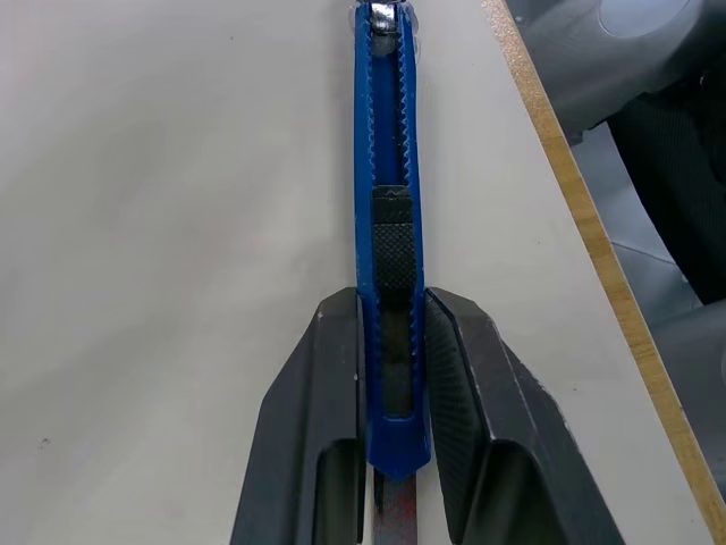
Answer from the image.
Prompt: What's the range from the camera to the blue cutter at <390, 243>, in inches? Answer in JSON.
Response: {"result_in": 3.8}

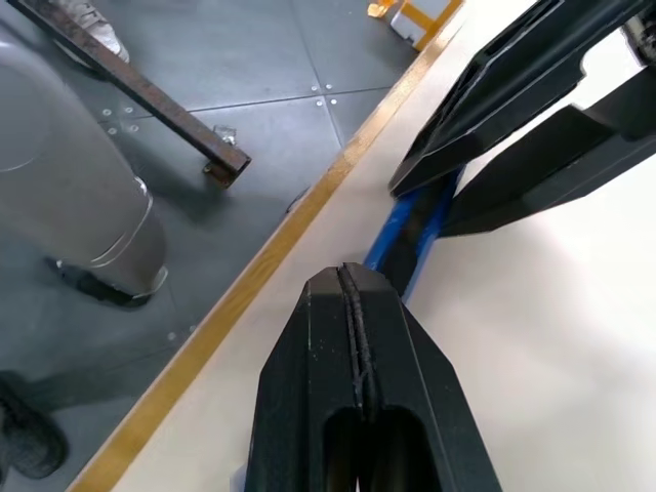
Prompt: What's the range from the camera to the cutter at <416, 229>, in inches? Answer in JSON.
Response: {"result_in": 4.5}

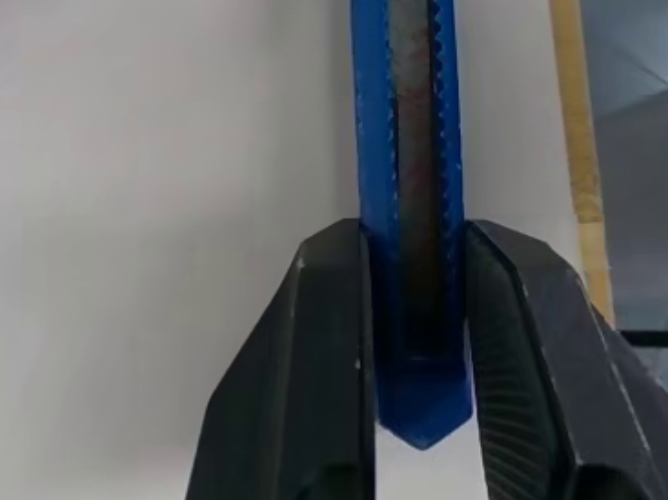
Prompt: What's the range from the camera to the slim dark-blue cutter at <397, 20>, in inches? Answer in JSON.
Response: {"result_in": 3.7}

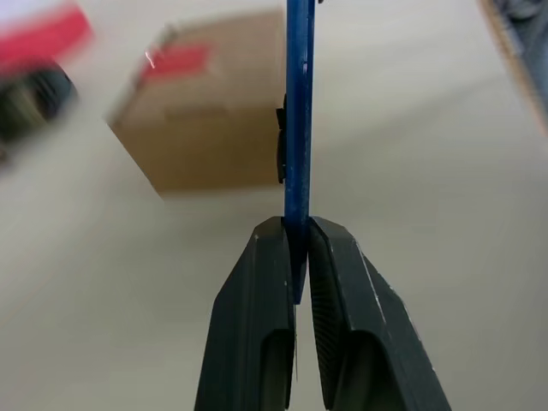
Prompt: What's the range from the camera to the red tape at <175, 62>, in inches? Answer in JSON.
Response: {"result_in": 8.7}

